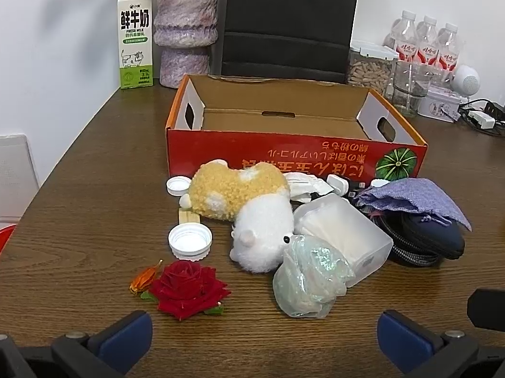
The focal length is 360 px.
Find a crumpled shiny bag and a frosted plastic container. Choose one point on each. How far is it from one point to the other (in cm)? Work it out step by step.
Crumpled shiny bag: at (309, 281), depth ≈ 26.6 cm
Frosted plastic container: at (345, 231), depth ≈ 33.0 cm
Gap in the image plane ≈ 5.6 cm
Depth gap = 33.0 - 26.6 = 6.4 cm
Straight-line distance = √(gap in the image plane² + depth gap²) = √(5.6² + 6.4²) = 8.5 cm
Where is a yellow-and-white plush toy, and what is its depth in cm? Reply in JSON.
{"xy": [250, 203], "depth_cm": 33.4}
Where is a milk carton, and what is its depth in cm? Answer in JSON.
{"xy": [135, 36], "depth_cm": 62.3}
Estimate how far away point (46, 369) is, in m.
0.081
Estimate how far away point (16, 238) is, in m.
0.325
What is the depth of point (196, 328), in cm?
27.6
